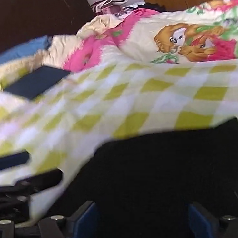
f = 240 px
Find the depth of the spot at pixel 179,16. Give it in inches. 37.6 inches
Find the depth of the spot at pixel 215,44. Give it in inches. 22.9 inches
Find the depth of the spot at pixel 169,93. Give it in inches. 16.7 inches
Find the depth of the spot at pixel 145,4. Give it in inches. 67.6 inches
Find the depth of the spot at pixel 207,66. Give it in inches. 20.1 inches
Find the depth of the spot at pixel 6,10. Give it in inches. 42.9 inches
